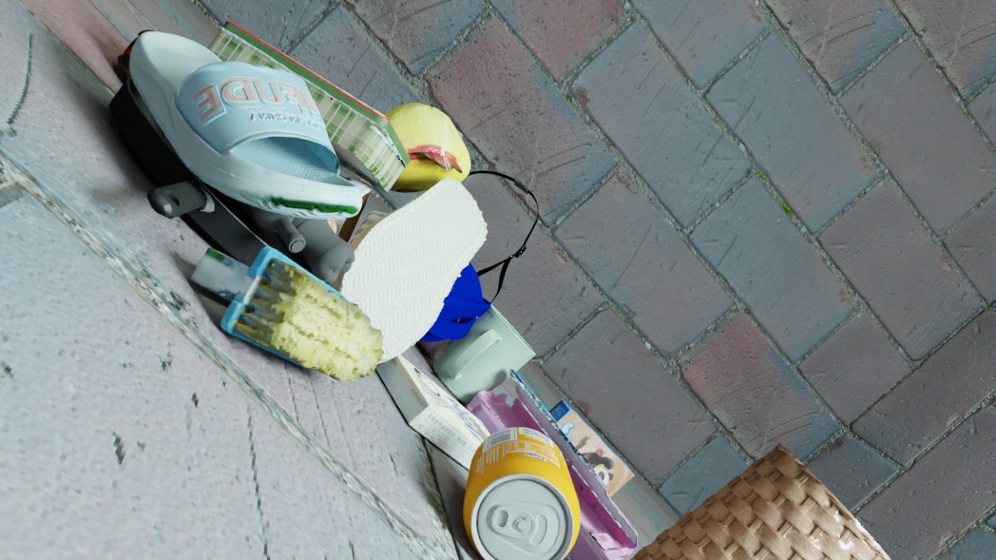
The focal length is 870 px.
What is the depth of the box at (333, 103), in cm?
85.0
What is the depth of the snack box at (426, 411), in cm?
78.4
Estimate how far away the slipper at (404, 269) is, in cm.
81.6
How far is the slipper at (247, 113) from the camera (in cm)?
61.6
